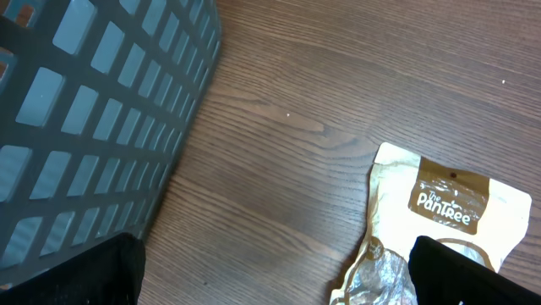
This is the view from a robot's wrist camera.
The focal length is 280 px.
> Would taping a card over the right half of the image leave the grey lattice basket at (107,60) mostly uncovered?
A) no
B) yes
B
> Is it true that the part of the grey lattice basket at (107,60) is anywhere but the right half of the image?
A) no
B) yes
B
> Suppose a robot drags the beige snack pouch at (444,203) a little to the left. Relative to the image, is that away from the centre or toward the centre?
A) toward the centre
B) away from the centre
A
